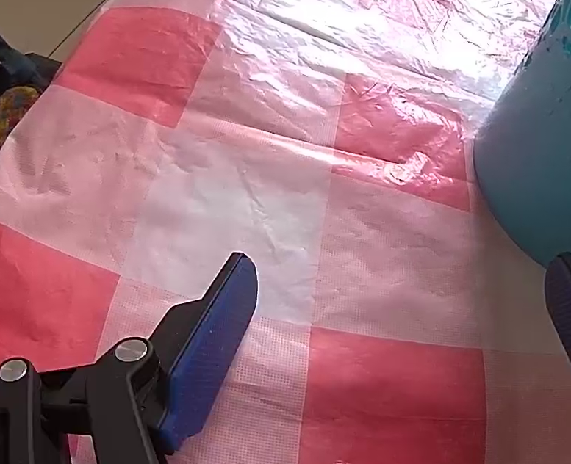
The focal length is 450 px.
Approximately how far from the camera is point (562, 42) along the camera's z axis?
0.374 ft

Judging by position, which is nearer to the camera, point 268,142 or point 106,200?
point 106,200

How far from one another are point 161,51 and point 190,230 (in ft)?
0.26

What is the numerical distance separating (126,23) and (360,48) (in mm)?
107

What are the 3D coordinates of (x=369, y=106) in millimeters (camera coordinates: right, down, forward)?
(34, -51, 178)

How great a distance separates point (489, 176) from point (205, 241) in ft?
0.36

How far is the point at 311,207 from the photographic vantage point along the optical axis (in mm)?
150

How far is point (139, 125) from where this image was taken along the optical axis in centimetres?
14.9

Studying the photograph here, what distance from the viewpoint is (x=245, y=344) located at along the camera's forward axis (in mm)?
124

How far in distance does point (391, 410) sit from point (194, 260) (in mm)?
71

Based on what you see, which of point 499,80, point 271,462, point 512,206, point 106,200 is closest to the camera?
point 271,462

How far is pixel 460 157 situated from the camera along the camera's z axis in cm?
17.6

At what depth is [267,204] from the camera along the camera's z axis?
14.7 centimetres

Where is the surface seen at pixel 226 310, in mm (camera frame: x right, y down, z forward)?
(-15, 19, 108)

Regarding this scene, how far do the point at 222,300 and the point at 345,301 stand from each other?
0.04 m

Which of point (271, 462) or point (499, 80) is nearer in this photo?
point (271, 462)

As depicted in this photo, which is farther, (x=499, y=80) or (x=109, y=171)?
(x=499, y=80)

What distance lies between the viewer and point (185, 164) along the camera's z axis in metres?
0.15

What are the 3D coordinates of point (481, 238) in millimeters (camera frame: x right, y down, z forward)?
(73, 4, 159)

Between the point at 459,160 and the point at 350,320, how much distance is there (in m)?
0.09

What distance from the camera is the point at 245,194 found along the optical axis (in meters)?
0.15

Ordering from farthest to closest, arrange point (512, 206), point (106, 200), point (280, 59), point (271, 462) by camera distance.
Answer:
point (280, 59) → point (512, 206) → point (106, 200) → point (271, 462)

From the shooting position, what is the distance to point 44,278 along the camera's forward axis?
11.8cm
